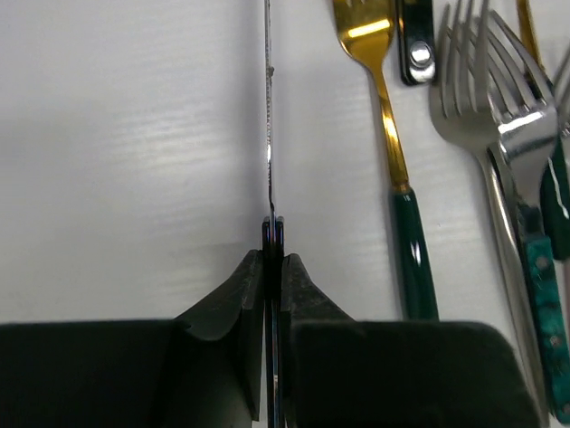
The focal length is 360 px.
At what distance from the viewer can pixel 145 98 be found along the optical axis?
139mm

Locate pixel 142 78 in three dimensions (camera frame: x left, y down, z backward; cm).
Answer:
(5.5, -5.2, -13.7)

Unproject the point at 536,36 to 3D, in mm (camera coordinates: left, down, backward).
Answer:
(-99, -70, -138)

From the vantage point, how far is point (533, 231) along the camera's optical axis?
0.15 metres

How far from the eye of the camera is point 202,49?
13.6 cm

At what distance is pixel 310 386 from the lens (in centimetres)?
3.0

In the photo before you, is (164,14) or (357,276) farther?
(357,276)

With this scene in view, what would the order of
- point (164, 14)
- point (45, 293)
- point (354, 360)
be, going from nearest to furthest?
point (354, 360) < point (164, 14) < point (45, 293)

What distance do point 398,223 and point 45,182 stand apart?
0.484 ft

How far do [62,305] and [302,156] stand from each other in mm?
125

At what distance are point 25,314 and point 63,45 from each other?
0.12 meters

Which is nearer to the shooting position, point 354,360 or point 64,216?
point 354,360

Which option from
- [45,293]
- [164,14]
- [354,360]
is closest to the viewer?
[354,360]

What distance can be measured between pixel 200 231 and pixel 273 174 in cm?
4.0

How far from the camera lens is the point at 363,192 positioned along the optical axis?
0.504ft

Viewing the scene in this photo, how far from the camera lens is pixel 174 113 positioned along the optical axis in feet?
0.46

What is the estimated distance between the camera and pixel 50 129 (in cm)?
13.9

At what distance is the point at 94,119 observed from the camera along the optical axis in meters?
0.14

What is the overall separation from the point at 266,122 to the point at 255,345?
0.09m

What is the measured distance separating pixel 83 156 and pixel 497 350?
0.15 m

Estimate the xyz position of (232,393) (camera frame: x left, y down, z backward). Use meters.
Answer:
(0.009, 0.031, -0.060)

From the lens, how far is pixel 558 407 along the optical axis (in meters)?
0.17
